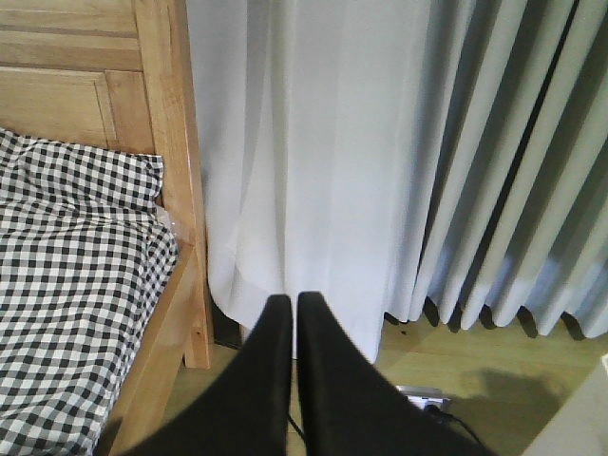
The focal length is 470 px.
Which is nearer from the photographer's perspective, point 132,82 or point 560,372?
point 132,82

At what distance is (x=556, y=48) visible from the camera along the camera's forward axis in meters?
0.892

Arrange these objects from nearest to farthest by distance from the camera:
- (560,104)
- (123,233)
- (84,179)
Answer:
1. (123,233)
2. (84,179)
3. (560,104)

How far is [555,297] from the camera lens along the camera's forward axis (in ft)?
4.043

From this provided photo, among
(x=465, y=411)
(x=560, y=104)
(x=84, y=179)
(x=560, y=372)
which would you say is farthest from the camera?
(x=560, y=372)

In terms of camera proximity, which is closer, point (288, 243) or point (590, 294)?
point (288, 243)

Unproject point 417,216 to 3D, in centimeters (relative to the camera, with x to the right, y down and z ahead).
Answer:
(28.9, 1.9, 110.2)

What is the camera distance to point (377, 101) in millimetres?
866

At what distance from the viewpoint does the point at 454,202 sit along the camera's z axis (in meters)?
1.085

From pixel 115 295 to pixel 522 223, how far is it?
95.2 centimetres

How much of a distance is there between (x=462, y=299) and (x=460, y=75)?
0.633 m

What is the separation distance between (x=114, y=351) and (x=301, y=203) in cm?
45.1

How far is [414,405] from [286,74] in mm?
777

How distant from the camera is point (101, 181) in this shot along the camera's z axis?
2.716 feet

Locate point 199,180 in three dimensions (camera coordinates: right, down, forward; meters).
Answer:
(-0.185, -0.053, 0.929)

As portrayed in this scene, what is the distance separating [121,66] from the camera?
770mm

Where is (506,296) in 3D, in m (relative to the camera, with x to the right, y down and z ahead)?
(0.559, 0.234, 1.247)

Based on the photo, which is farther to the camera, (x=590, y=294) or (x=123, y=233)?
(x=590, y=294)

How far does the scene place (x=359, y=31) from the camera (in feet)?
2.677

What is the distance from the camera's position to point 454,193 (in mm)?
1069

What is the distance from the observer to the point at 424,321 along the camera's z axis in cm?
135.9

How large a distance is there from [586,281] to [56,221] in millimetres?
1253
